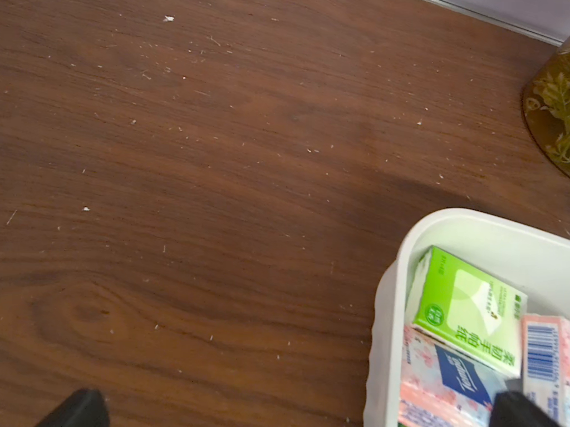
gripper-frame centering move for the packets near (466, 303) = right 4 in, down 3 in
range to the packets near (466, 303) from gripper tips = 7 in
